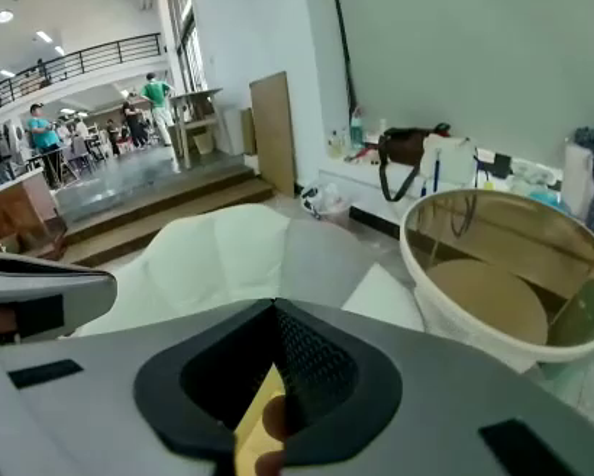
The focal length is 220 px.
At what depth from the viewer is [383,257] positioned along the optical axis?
1.064 meters

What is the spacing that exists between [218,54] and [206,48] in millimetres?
468

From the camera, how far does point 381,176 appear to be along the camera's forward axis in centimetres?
101.7

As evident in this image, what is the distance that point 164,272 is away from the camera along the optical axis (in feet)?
1.895

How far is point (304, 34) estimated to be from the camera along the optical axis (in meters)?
0.916

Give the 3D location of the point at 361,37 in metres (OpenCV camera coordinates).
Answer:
(0.403, -1.111, 0.916)

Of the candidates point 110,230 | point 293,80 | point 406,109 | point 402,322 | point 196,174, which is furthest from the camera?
point 196,174

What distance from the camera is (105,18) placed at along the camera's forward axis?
7.926 feet

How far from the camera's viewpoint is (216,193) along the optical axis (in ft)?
5.866

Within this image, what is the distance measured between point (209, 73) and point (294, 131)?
6.488 ft

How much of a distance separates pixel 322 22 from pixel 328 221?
1.129 meters

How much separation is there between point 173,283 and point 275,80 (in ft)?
4.845

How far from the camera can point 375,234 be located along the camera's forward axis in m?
1.213

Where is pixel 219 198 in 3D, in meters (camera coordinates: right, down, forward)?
(-0.636, -0.316, 1.709)

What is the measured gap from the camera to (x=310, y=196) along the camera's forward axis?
1114 mm

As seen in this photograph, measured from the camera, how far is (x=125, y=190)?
1702 millimetres

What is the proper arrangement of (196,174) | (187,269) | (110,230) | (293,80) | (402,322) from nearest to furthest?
(402,322) < (187,269) < (293,80) < (110,230) < (196,174)

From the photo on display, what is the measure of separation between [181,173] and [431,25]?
7.101ft

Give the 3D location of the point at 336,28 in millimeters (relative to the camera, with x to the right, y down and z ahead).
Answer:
(273, -1216, 940)

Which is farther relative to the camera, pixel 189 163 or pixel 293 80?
pixel 189 163

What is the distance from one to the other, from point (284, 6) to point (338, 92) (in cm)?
65.5
